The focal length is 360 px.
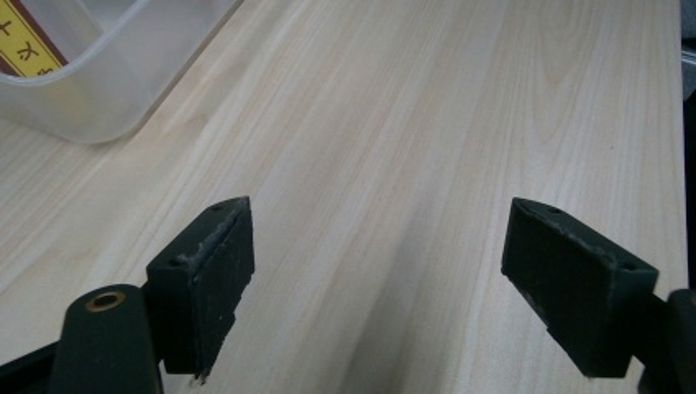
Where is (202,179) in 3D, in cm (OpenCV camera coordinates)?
(-6.9, -0.8, 16.8)

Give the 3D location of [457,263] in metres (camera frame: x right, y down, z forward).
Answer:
(0.047, 0.028, 0.152)

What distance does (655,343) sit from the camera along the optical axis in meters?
0.064

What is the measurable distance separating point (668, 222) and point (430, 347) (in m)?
0.127

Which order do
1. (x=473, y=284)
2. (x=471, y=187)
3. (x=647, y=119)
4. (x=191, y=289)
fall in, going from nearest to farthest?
1. (x=191, y=289)
2. (x=473, y=284)
3. (x=471, y=187)
4. (x=647, y=119)

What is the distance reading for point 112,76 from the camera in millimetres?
147

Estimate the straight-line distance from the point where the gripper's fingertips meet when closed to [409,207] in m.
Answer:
0.053

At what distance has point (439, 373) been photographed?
13.3 centimetres

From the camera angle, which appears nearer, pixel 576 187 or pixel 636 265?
pixel 636 265

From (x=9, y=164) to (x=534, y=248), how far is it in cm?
22.6

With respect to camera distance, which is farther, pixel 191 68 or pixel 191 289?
pixel 191 68

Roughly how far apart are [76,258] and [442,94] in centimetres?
19.1

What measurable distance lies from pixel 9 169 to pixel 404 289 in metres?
0.193

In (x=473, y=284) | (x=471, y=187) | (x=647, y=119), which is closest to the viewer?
(x=473, y=284)

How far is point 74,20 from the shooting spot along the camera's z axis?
0.141m

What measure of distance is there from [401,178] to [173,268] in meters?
0.124

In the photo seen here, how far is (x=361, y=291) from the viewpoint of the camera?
0.146 m

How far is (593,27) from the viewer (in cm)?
22.2

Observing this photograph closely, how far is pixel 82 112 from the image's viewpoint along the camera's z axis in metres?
0.147

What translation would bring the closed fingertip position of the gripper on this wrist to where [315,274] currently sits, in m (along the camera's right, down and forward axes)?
(-0.023, 0.025, 0.035)

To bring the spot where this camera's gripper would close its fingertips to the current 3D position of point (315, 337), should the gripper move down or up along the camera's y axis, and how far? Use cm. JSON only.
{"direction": "down", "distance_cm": 4.7}

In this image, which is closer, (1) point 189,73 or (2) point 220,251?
(2) point 220,251

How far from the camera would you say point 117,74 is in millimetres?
149

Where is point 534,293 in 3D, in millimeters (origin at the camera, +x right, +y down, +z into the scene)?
(45, 23, 86)

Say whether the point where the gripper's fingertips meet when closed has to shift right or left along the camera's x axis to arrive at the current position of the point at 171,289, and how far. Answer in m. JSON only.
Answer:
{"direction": "left", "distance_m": 0.041}

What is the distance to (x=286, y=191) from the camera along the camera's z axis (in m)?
0.166
